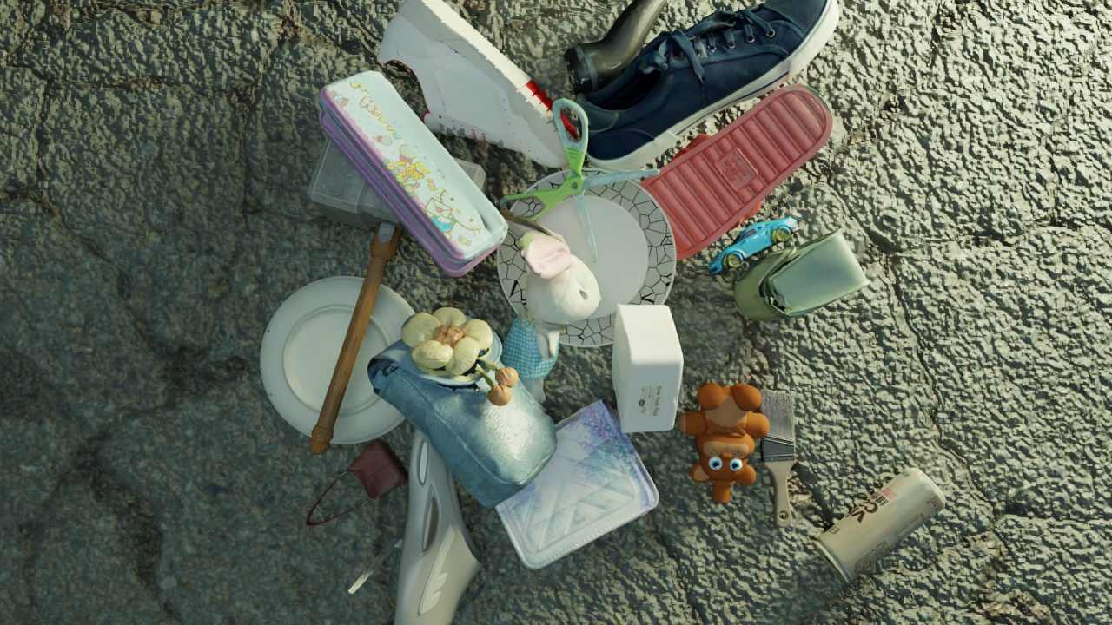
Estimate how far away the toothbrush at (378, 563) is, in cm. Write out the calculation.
Opposite edges: (347, 591), (402, 539)
Real span across the view ≈ 7.4 cm
Span in the image = √((402 − 347)² + (591 − 539)²) = 76 px
Focal length ≈ 800 px
Distance from the camera = focal length × real span / span in the image = 800 × 7.4 / 76 = 77.9 cm
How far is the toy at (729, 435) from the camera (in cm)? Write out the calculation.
Opposite edges: (718, 384), (718, 502)
Real span across the view ≈ 12.5 cm
Span in the image = 502 − 384 = 118 px
Distance from the camera = focal length × real span / span in the image = 800 × 12.5 / 118 = 84.7 cm
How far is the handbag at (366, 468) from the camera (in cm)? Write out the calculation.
Opposite edges: (307, 526), (389, 444)
Real span across the view ≈ 12.3 cm
Span in the image = √((389 − 307)² + (526 − 444)²) = 116 px
Distance from the camera = focal length × real span / span in the image = 800 × 12.3 / 116 = 84.8 cm
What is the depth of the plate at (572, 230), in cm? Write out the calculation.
Opposite edges: (513, 311), (665, 214)
Real span across the view ≈ 19.1 cm
Span in the image = √((665 − 513)² + (311 − 214)²) = 180 px
Distance from the camera = focal length × real span / span in the image = 800 × 19.1 / 180 = 84.9 cm
